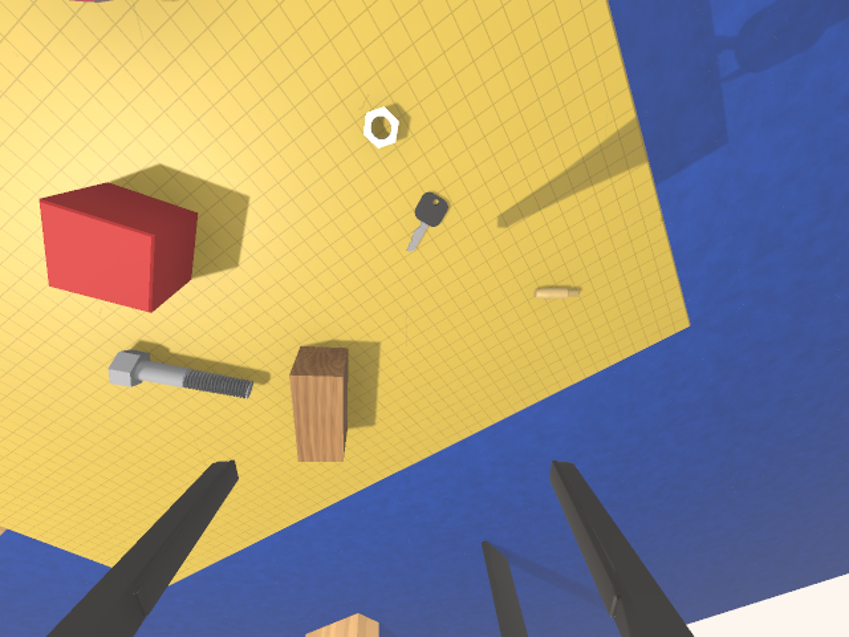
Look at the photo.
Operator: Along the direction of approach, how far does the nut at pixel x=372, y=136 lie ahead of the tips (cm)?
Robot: 14.1 centimetres
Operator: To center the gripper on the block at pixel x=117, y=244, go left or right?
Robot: Left
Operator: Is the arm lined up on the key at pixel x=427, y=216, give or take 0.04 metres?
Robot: No
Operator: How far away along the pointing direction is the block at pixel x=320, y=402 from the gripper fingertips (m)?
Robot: 0.146 metres
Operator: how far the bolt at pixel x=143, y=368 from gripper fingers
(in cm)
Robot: 25.8 centimetres
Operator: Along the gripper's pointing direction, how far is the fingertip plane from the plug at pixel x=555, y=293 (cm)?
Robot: 17.7 centimetres
